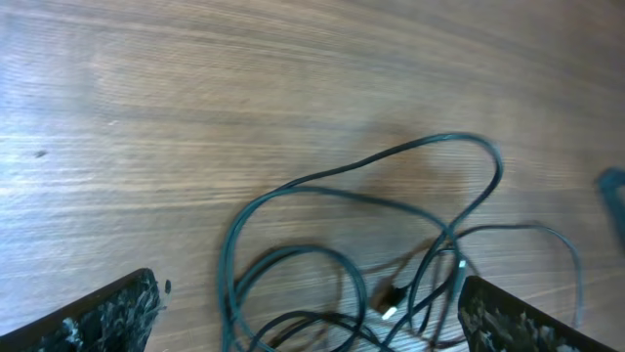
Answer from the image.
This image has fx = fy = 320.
Compare the point at x=453, y=261 with the point at x=46, y=270: which one is closer to the camera? Reply in plain English. Answer: The point at x=46, y=270, I think.
Compare the point at x=264, y=245 with the point at x=104, y=166: which one is closer to the camera? Reply in plain English. Answer: The point at x=104, y=166, I think.
Compare the point at x=435, y=25 with the point at x=568, y=299: which one is closer to the camera? Reply in plain English. Answer: The point at x=435, y=25, I think.
For this image, determine the depth of the point at x=477, y=246. Answer in inches. Reply in plain English. Answer: Around 12.5 inches.
Work out how far the point at x=435, y=25 is from the point at x=477, y=246. Answer in inches. Reply in plain English. Answer: Just about 8.6 inches.
Give the 3D distance separating the point at x=264, y=245 and the point at x=568, y=299. Answer in inches. Reply in plain English. Answer: It's about 16.1 inches.
What's the length of the vector from the point at x=46, y=270 to the point at x=453, y=261 (inches)? Reply in plain English. Answer: That's roughly 12.2 inches.
